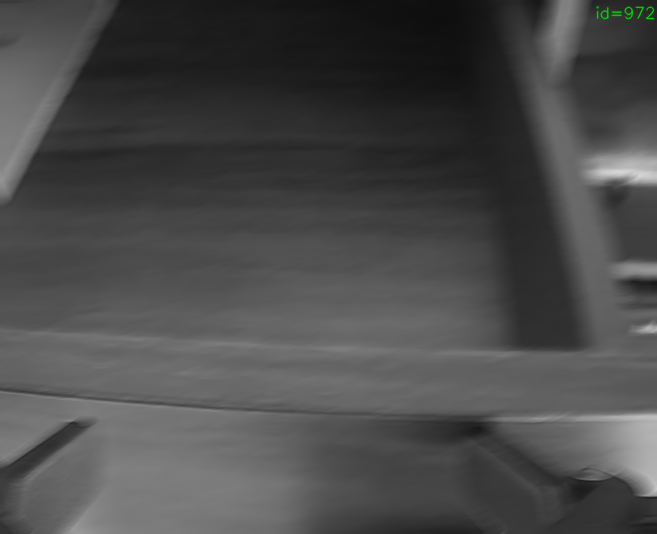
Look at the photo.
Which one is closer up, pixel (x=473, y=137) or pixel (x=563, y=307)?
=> Pixel (x=563, y=307).
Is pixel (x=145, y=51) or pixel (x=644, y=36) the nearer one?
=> Pixel (x=145, y=51).
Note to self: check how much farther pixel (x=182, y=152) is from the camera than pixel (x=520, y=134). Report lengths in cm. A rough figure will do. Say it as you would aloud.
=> Eight centimetres.
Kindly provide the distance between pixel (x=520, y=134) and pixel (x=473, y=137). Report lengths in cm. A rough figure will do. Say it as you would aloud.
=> Nine centimetres.
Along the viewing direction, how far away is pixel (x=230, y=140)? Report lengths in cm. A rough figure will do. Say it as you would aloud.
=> Thirty-seven centimetres.
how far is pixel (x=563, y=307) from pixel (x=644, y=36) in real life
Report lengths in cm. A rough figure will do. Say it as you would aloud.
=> Forty-seven centimetres.
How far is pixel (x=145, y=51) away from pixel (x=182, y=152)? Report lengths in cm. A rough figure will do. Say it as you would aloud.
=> Eleven centimetres.
